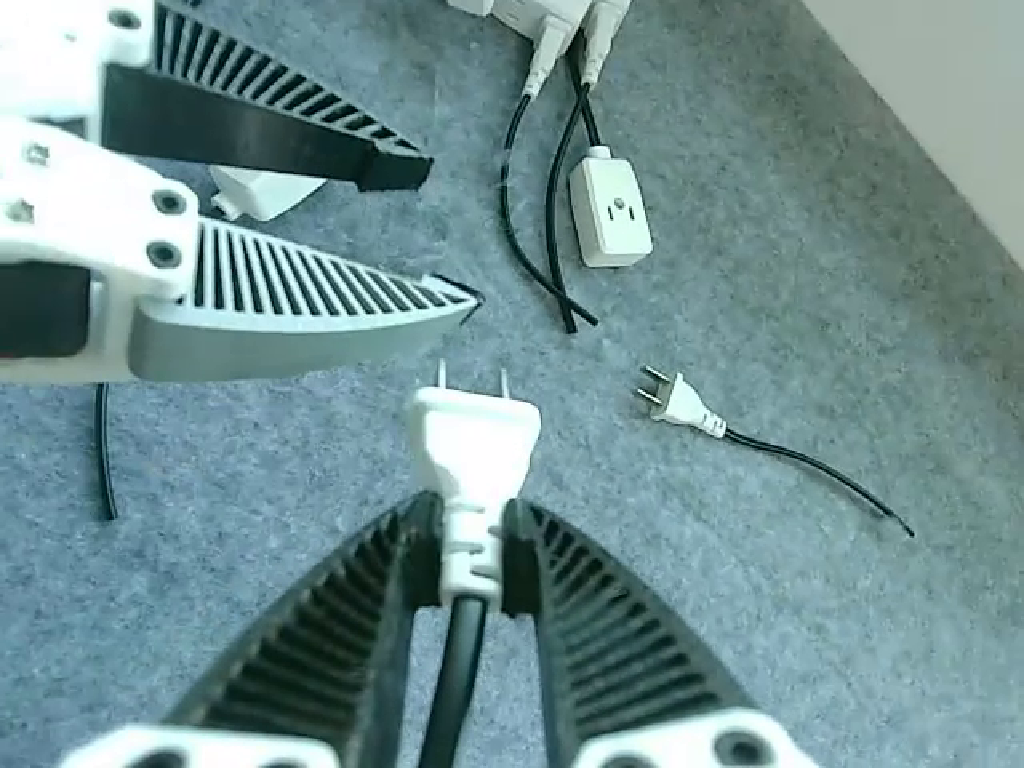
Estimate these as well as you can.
Prompt: Set the gripper width for the white plug at <610, 215>: how wide is it?
Response: 3.2 cm.

Prompt: How far away does the white plug at <610, 215> sit from the point where this was shot?
Response: 32.5 cm.

Prompt: Tell me how long the white plug at <610, 215> is, end to end.
Response: 5.5 cm.

